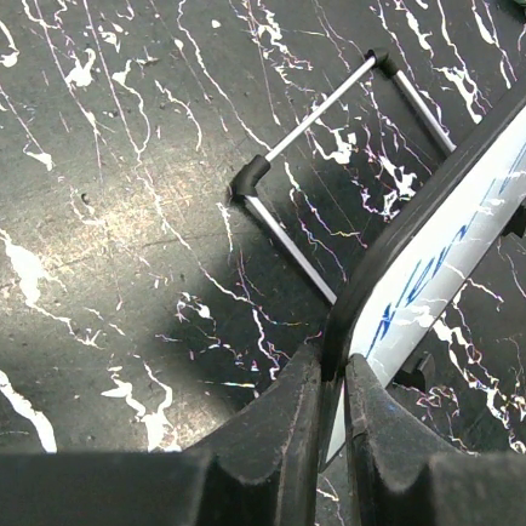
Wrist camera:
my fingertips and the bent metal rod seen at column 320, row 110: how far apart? The gap is 22.1 centimeters.
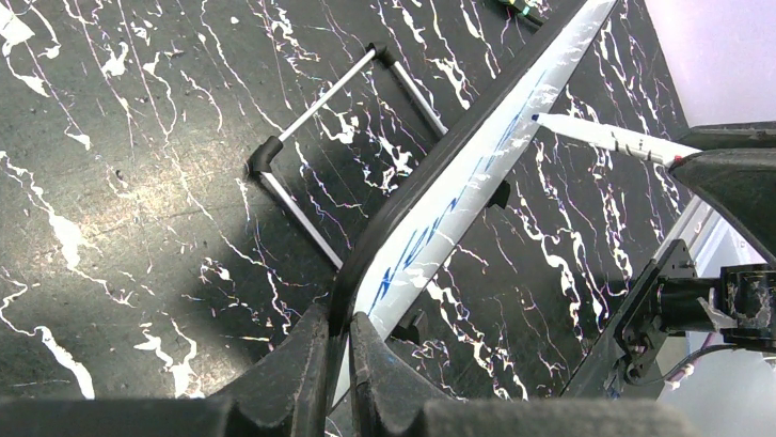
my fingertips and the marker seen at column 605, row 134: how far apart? The gap is 14.9 centimeters.
